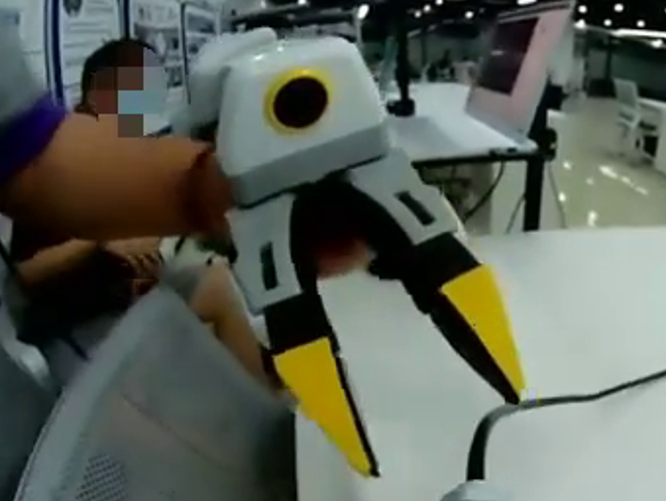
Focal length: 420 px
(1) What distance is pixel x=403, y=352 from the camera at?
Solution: Pixel x=403, y=352 sits about 42.2 cm away.
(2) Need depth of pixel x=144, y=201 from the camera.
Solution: Pixel x=144, y=201 sits about 28.3 cm away.
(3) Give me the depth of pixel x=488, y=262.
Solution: 56.2 cm, roughly.
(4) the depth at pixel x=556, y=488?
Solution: 24.2 cm, roughly.
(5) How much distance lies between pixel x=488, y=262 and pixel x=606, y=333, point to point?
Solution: Close to 20.7 cm.
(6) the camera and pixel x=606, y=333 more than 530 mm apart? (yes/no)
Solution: no
